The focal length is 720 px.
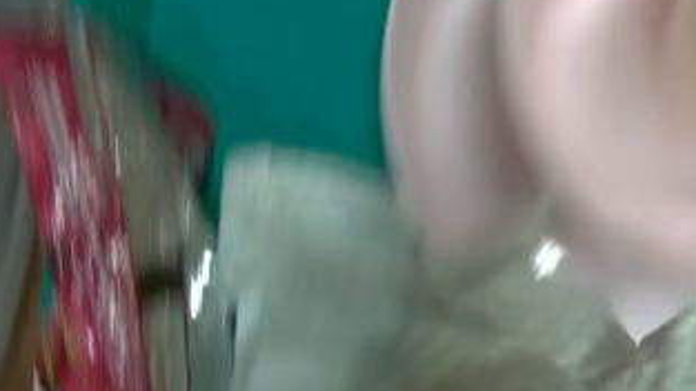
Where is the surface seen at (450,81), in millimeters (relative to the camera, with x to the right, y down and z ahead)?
(27, -30, 190)

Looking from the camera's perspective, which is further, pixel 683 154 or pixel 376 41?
pixel 376 41

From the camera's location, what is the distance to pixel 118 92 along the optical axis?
0.180m

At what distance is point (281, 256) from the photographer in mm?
175

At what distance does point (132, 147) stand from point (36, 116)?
2.1 cm

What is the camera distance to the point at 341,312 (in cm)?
17.1

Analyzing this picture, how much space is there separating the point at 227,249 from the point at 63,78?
5.3 centimetres

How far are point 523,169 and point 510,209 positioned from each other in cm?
1.2

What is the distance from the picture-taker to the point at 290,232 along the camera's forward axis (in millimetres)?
176

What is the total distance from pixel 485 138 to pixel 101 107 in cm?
9.1

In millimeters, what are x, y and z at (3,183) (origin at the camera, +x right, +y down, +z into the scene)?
(-88, -2, 210)

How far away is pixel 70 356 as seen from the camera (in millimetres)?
174

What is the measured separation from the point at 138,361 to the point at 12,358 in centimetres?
6.6

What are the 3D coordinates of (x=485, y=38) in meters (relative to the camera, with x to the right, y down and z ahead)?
(0.037, -0.042, 0.193)

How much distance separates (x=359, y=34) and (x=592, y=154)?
73 millimetres

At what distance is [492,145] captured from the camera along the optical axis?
189mm

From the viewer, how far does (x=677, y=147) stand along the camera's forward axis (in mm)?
183

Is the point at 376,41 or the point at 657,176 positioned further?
the point at 376,41

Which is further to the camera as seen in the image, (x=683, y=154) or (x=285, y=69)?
(x=285, y=69)

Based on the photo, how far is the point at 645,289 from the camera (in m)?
0.180

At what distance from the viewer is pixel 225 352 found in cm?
17.0
